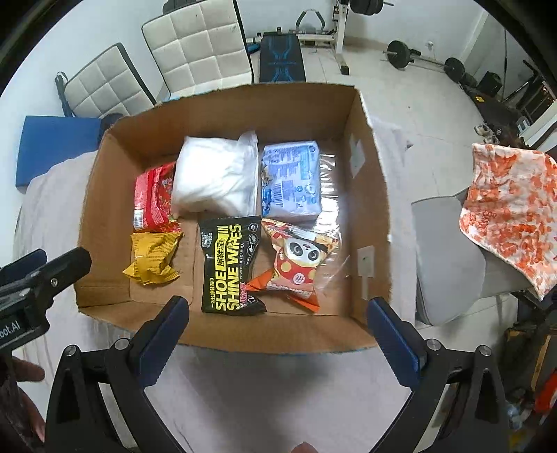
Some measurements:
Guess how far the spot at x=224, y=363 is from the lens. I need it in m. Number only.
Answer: 0.242
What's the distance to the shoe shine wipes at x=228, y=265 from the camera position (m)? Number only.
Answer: 0.248
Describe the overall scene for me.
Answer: An open box holding several small packages sits on a table covered with a pale cloth, with black gripper parts visible at the bottom and left. Chairs stand around the table, one with an orange and white patterned cloth over its back. Barbells and other workout gear are on the tiled floor behind.
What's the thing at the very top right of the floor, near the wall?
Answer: It's a barbell with black weight plates.
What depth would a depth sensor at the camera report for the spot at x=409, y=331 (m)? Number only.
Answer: 0.073
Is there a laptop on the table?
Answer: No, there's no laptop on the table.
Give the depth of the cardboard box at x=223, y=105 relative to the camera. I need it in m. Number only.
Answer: 0.216
